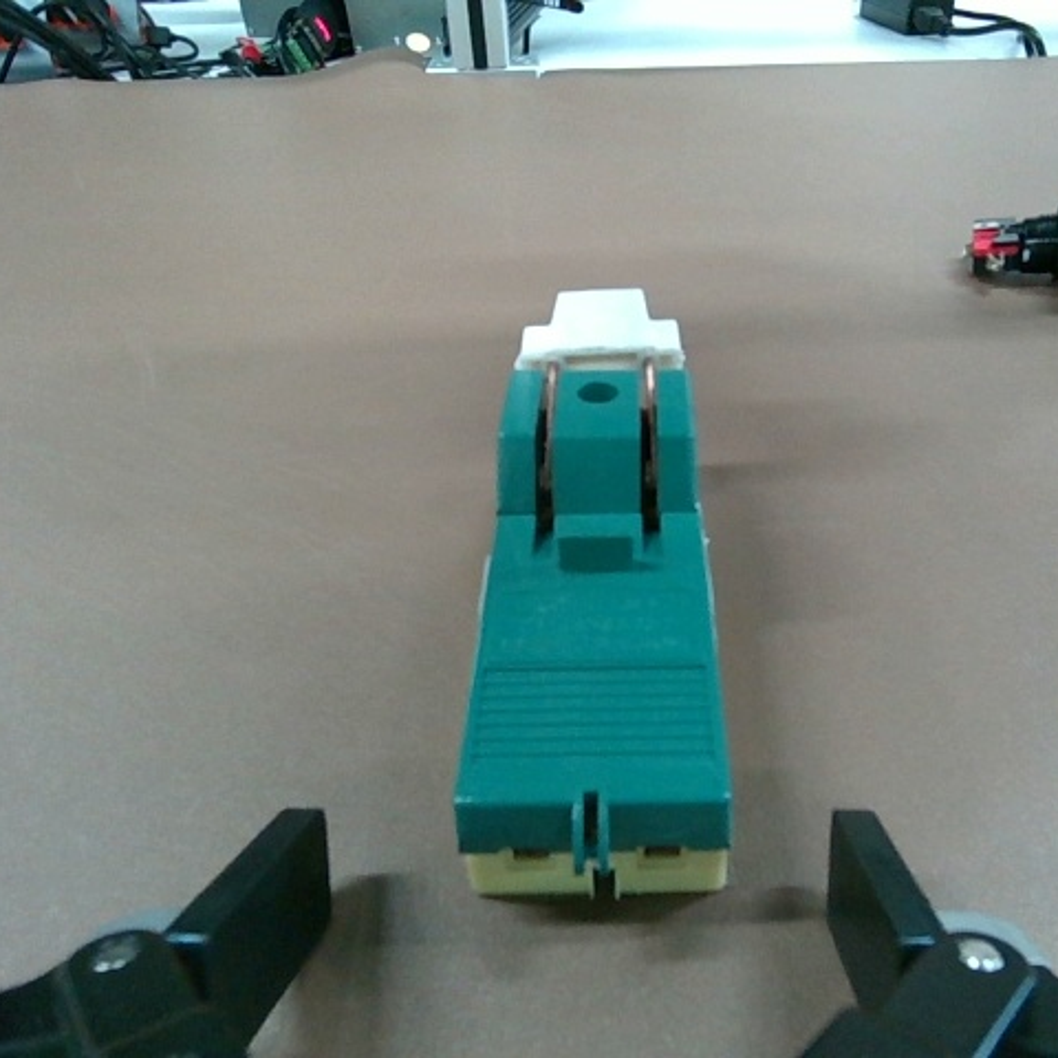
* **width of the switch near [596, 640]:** 44 mm
